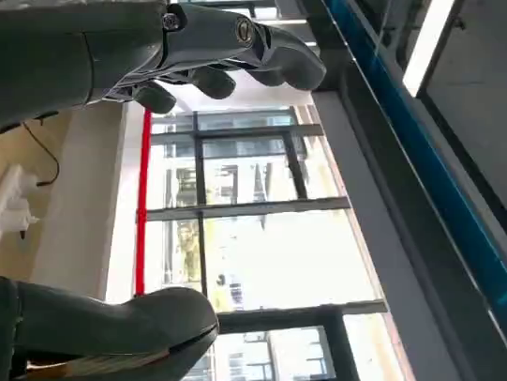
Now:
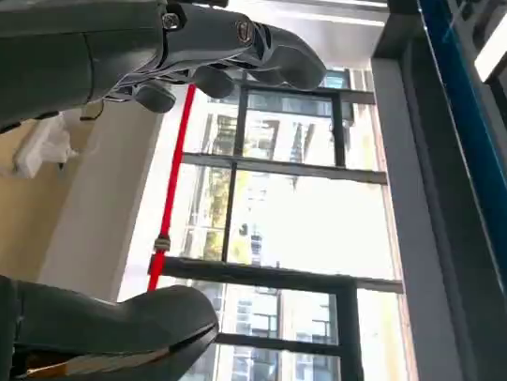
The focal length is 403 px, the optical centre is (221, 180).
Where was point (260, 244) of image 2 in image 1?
[240, 290]
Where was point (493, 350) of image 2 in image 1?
[484, 350]
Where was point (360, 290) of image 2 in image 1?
[346, 317]
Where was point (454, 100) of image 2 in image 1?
[392, 118]
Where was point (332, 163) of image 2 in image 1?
[294, 197]
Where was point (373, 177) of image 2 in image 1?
[336, 203]
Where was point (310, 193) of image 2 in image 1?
[280, 229]
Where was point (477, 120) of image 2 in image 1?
[417, 132]
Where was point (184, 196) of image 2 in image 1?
[154, 255]
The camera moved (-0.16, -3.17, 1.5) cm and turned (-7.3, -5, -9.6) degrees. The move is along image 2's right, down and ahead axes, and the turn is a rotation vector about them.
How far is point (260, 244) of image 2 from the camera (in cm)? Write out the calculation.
Same point in image 1: (240, 290)
Lens distortion: small
With the camera's turn undone = (240, 290) rotated by (7.3, 5, 9.6) degrees = (260, 242)
Disparity in y = 242 - 244 = -2 px, too small to triangulate
Depth ≈ 438.0 cm
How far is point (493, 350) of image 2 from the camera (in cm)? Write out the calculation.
Same point in image 1: (484, 350)
Lens distortion: small
With the camera's turn undone = (484, 350) rotated by (7.3, 5, 9.6) degrees = (493, 344)
Disparity in y = 344 - 350 = -6 px, too small to triangulate
Depth ≈ 309.7 cm
